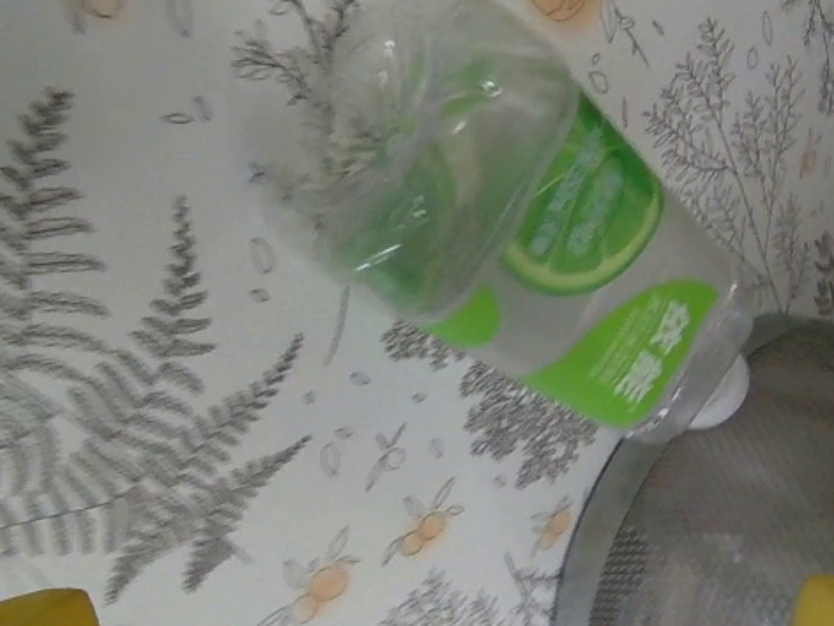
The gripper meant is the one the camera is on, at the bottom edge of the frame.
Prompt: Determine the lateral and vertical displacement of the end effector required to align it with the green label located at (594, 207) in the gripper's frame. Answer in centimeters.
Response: 3.1 centimetres to the right and 4.1 centimetres up

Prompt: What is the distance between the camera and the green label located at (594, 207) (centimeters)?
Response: 13.3 centimetres

